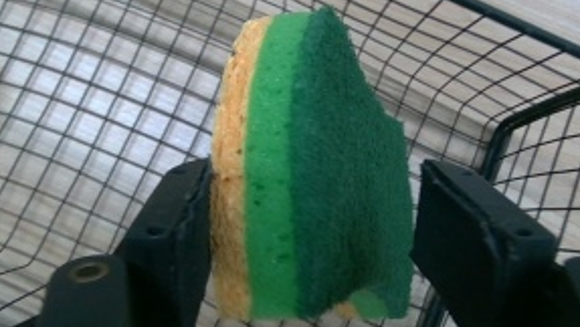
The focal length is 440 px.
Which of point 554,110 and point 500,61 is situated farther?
point 500,61

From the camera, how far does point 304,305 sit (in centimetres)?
9.6

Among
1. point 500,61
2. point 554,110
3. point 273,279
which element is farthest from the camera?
point 500,61

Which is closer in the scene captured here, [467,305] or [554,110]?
[467,305]

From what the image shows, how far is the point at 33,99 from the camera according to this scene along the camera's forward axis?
0.620 feet

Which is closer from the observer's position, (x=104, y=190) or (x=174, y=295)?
(x=174, y=295)

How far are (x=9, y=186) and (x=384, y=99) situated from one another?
16.7 cm

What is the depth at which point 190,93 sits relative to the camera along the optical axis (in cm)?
19.4

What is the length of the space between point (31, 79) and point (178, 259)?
0.538ft

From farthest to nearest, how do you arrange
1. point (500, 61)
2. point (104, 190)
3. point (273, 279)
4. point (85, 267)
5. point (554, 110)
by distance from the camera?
point (500, 61), point (104, 190), point (554, 110), point (273, 279), point (85, 267)

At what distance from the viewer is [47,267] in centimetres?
17.7

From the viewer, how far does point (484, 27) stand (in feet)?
0.689

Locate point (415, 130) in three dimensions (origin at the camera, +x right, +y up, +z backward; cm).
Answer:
(5.5, 1.5, -19.7)

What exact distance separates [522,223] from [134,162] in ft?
0.509

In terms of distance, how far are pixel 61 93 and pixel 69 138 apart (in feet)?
0.068

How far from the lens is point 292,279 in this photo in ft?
0.314

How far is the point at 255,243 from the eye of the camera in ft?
0.266

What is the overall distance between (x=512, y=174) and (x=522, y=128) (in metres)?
0.022

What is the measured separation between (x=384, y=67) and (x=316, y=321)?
0.114 metres

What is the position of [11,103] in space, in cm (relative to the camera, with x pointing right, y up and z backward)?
(-12.3, 2.6, -18.8)

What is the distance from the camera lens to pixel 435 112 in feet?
0.653

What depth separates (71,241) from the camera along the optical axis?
180mm

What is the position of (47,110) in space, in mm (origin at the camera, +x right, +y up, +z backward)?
(-106, 23, -189)
